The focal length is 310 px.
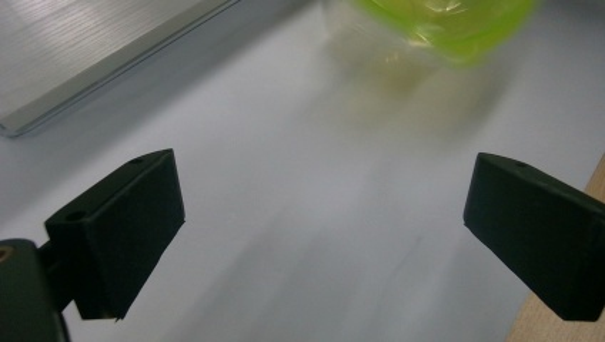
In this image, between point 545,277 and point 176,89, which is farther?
point 176,89

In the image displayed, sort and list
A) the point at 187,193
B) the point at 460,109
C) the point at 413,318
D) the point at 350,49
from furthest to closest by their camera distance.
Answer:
the point at 350,49
the point at 460,109
the point at 187,193
the point at 413,318

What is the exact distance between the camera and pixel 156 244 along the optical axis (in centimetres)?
8.1

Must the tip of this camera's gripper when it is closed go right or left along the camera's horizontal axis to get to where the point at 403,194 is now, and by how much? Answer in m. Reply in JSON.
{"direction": "right", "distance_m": 0.038}

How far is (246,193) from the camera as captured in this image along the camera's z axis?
149mm

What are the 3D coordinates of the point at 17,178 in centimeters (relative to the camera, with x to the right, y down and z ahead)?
(-14.5, 0.4, 15.6)

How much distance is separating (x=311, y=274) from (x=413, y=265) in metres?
0.043

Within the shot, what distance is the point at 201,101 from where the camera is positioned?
0.180 meters

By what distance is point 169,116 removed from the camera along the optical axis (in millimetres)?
175

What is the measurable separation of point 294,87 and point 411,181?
0.283ft

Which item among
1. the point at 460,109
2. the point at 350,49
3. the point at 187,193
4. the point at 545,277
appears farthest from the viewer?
the point at 350,49

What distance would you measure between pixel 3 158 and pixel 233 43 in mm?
143

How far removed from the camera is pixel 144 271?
7.7cm

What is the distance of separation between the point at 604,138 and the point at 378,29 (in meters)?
0.142

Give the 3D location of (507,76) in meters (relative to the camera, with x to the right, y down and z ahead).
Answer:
(0.124, -0.058, 0.186)

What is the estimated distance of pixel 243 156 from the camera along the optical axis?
0.526 ft

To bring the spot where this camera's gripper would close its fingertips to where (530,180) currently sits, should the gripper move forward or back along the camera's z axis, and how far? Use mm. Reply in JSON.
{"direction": "back", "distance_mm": 48}

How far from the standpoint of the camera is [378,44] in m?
0.202

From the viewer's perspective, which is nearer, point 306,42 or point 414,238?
point 414,238

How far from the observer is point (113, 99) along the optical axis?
0.182 m

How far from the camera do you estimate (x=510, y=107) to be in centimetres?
17.3

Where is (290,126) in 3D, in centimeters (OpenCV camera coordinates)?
(-0.7, -2.5, 16.9)

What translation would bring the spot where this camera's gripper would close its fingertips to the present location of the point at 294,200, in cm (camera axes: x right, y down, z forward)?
(-1.4, 1.2, 3.6)

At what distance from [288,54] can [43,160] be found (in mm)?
150

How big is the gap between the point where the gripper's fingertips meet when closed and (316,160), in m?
0.047

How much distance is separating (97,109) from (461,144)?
20.4cm

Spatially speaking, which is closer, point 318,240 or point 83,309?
point 83,309
